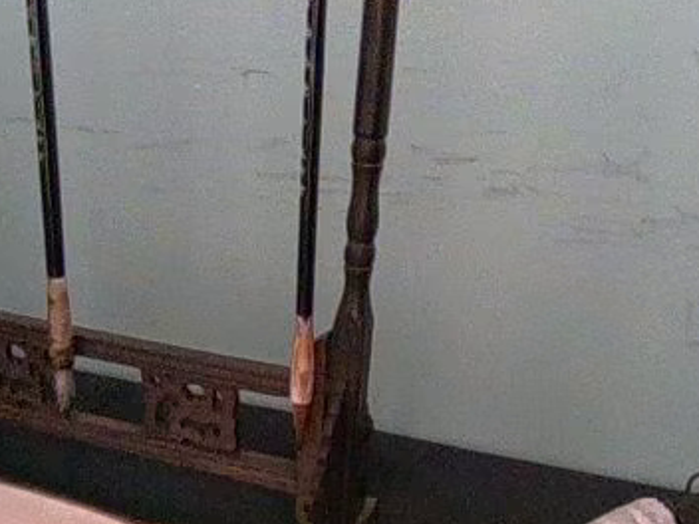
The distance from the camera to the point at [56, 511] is 40.3 cm.
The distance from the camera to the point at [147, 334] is 56.1 cm.
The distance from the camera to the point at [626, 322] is 44.5 cm.
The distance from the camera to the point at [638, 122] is 41.7 cm.
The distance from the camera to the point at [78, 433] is 37.9 cm.
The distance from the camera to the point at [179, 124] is 51.0 cm.
